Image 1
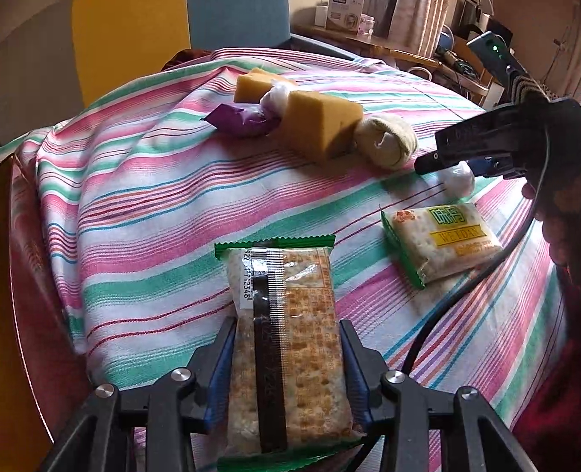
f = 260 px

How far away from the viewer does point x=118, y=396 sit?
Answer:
58mm
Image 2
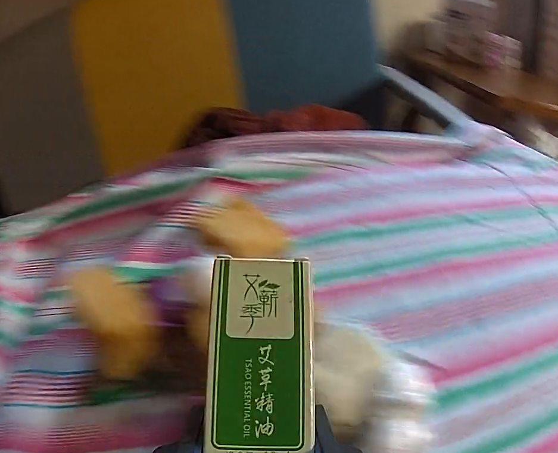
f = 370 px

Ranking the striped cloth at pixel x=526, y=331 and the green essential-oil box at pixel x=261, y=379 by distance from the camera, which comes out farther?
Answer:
The striped cloth
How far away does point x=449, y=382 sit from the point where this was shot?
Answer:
222mm
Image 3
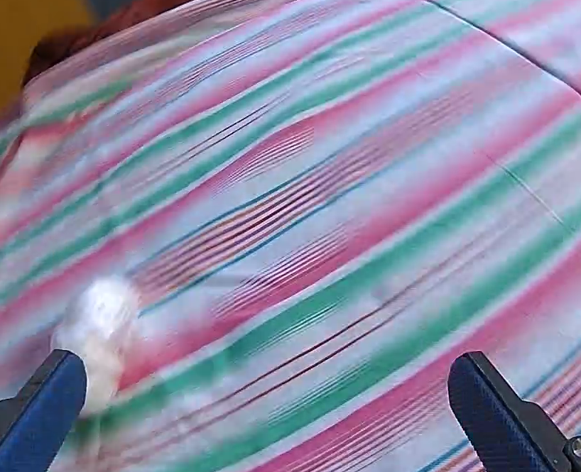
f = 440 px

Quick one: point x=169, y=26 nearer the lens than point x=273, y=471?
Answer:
No
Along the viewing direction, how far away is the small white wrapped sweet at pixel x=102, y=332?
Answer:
195mm
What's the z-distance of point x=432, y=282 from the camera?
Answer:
204mm
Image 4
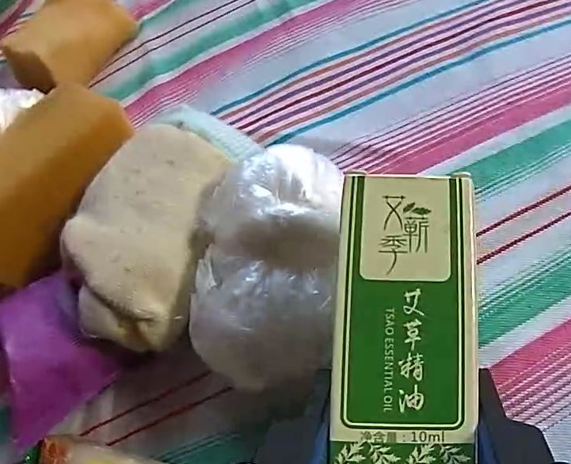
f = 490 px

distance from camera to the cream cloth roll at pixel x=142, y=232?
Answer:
138mm
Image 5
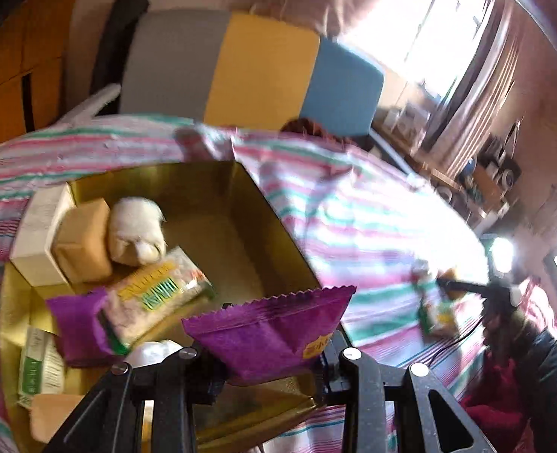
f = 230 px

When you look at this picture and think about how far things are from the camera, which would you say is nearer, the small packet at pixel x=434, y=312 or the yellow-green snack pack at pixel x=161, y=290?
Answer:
The yellow-green snack pack
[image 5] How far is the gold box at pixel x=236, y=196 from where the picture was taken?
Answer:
293mm
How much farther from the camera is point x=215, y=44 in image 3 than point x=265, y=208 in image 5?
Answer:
137mm
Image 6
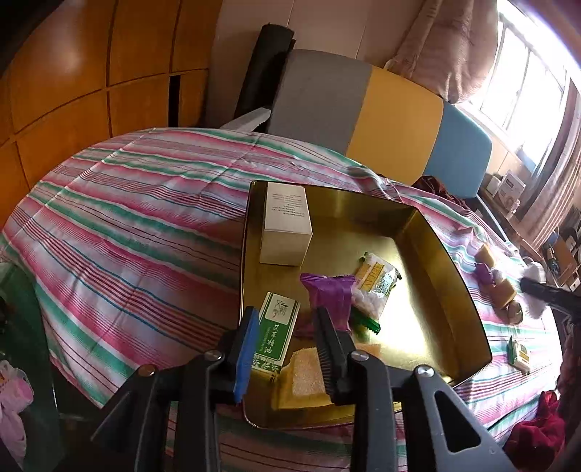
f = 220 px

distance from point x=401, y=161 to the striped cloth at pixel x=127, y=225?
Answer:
1026mm
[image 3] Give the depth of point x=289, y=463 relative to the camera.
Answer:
172mm
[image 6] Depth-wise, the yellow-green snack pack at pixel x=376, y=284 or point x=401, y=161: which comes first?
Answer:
The yellow-green snack pack at pixel x=376, y=284
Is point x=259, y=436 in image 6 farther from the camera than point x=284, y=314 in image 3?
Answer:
No
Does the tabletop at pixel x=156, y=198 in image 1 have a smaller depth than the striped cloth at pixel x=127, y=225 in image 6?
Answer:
Yes
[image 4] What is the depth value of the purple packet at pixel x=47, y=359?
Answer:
137mm
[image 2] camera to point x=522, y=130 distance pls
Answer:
818mm
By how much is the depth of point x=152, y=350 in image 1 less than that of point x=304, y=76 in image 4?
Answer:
96mm
